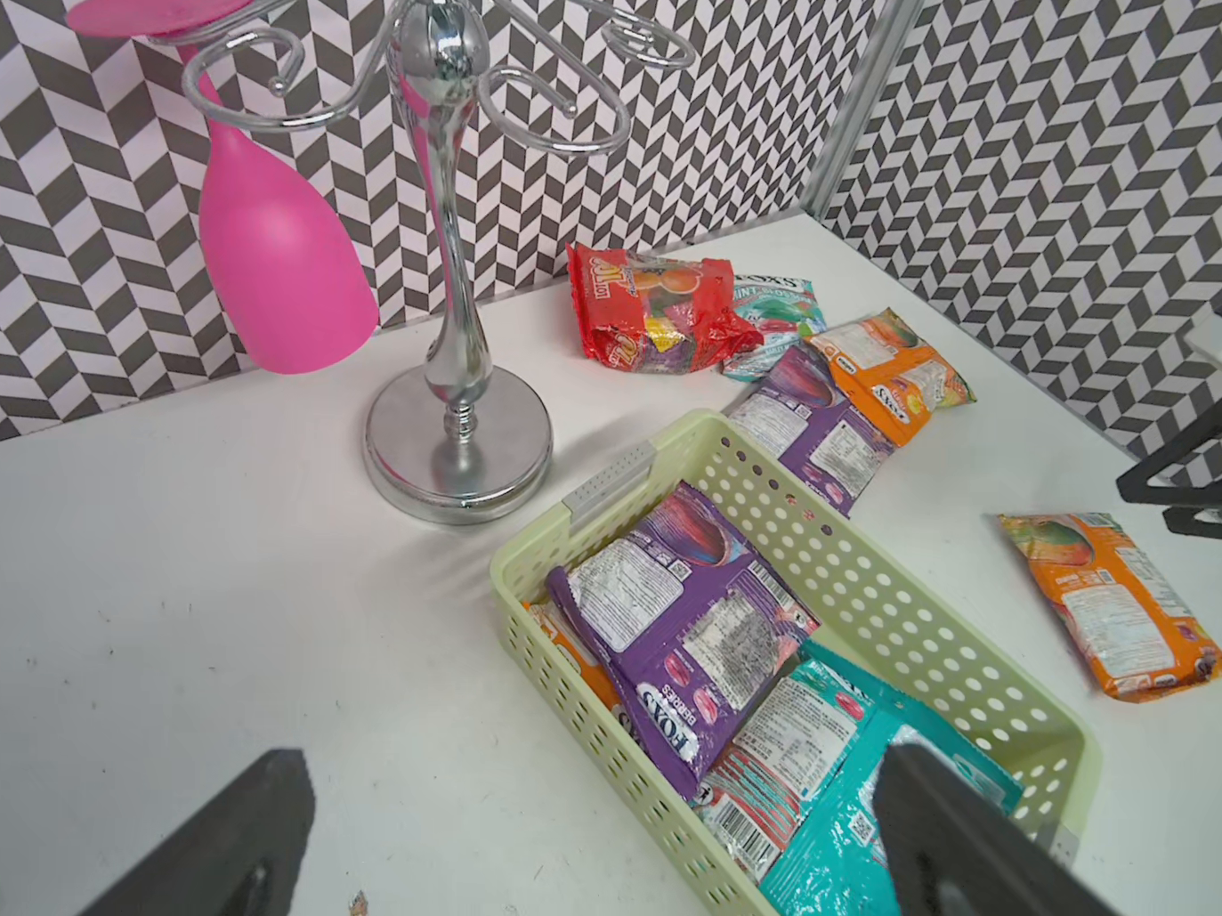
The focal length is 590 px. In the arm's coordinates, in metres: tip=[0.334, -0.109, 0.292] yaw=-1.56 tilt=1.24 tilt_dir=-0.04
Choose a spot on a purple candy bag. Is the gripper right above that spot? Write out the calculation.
Purple candy bag: at (676, 603)
Spot straight below the gripper: below the picture
Gap right in the picture: about 0.104 m
Gap up in the picture: about 0.153 m
Picture right, in the arm's axes = (cos(yaw), sin(yaw)) = (cos(-1.56), sin(-1.56)) = (0.011, -1.000)
Picture up, in the arm's axes = (-sin(yaw), cos(yaw)) = (1.000, 0.011)
Move = gap right * picture right + gap up * picture up = 0.104 * (0.011, -1.000) + 0.153 * (1.000, 0.011) = (0.154, -0.102) m
New position = tip + move = (0.334, -0.109) + (0.154, -0.102) = (0.488, -0.211) m
Distance to move = sqrt(0.154^2 + (-0.102)^2) = 0.185 m
Lined up (within 0.02 m)? 0.185 >= 0.02, so no
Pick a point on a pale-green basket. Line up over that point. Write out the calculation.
Pale-green basket: at (890, 622)
Spot straight below the gripper: below the picture
Gap right in the picture: about 0.242 m
Gap up in the picture: about 0.148 m
Picture right, in the arm's axes = (cos(yaw), sin(yaw)) = (cos(-1.56), sin(-1.56)) = (0.011, -1.000)
Picture up, in the arm's axes = (-sin(yaw), cos(yaw)) = (1.000, 0.011)
Move = gap right * picture right + gap up * picture up = 0.242 * (0.011, -1.000) + 0.148 * (1.000, 0.011) = (0.151, -0.240) m
New position = tip + move = (0.334, -0.109) + (0.151, -0.240) = (0.485, -0.349) m
Distance to move = sqrt(0.151^2 + (-0.240)^2) = 0.284 m
Lined up before the move (within 0.02 m)? 0.284 >= 0.02, so no
